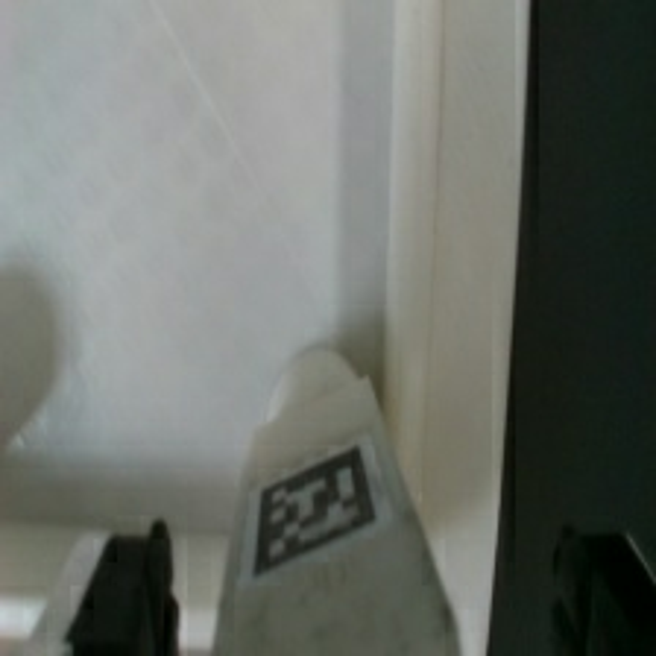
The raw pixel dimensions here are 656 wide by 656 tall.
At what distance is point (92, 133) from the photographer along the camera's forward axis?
128mm

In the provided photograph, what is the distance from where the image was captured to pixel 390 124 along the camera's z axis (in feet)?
0.435

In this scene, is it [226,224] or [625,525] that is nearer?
[226,224]

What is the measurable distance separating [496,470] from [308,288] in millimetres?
58

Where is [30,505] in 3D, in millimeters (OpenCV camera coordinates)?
(-89, 30, 136)

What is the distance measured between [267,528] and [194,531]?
6.9 cm

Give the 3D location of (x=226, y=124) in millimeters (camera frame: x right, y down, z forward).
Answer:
(-30, -31, 130)

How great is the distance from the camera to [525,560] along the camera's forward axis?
153mm

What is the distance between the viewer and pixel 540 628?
0.513 ft

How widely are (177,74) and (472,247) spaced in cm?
8.4

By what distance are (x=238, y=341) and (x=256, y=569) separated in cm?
6.8

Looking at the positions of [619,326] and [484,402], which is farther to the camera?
[619,326]

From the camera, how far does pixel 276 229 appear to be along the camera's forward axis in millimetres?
134

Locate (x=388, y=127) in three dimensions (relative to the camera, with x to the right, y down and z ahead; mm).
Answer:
(16, -32, 133)

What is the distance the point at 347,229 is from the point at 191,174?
0.045m

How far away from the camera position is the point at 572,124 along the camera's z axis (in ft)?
0.453

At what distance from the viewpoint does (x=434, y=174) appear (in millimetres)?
109

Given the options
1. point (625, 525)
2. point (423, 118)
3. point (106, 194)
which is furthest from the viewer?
point (625, 525)

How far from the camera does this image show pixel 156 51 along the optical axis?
12.7 centimetres

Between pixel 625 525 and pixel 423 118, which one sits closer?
pixel 423 118

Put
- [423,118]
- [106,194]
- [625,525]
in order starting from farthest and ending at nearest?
[625,525] → [106,194] → [423,118]

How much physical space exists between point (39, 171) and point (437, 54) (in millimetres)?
108

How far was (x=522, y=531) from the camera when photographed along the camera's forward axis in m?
0.152
